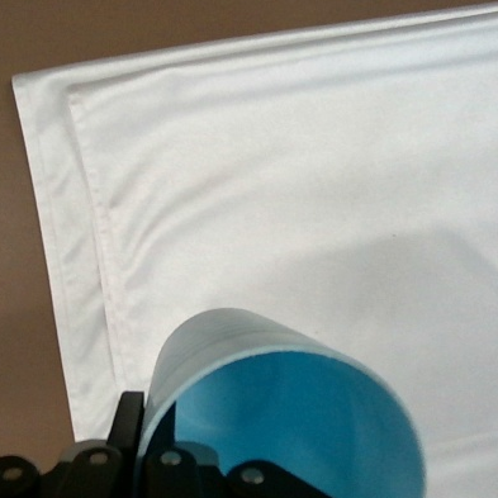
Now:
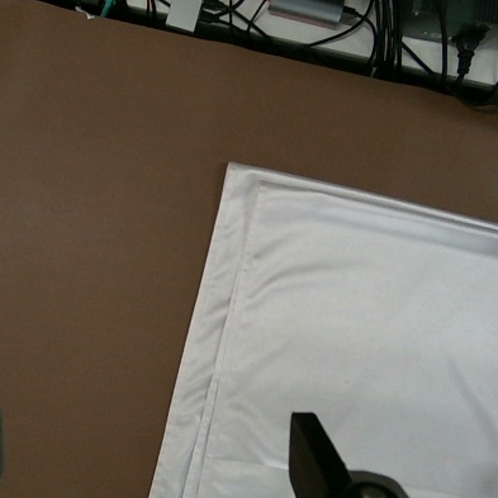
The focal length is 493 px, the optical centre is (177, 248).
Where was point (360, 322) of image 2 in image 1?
[304, 239]
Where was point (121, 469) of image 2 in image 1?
out of view
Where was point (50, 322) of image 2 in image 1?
out of view
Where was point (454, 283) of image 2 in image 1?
[426, 126]
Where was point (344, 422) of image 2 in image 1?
hidden
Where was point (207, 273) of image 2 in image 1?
[51, 256]
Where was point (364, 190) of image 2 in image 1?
[239, 37]
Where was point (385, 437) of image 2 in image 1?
[397, 387]
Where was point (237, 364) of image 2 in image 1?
[147, 368]
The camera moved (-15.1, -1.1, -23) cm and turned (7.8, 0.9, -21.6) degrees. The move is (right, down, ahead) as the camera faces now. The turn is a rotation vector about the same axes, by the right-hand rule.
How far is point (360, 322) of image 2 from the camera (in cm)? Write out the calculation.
Match in image 1: (304, 239)
Lens distortion: small
Corrected for the turn = (304, 239) rotated by (-7.8, -0.9, 21.6) degrees = (279, 351)
Parallax in x = 279 − 360 = -81 px
Pixels from centre = 279 − 177 = 102 px
Depth = (focal length × move right − pixels from centre × move ahead) ÷ parallax = (493 × (-15.1) − 102 × (-23)) ÷ (-81) = (-7444.3 − (-2346)) ÷ (-81) = -5098.3 ÷ (-81) = 62.9 cm
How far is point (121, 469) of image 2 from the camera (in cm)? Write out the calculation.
Match in image 1: out of view, so can't triangulate
Estimated depth ≈ 61.1 cm
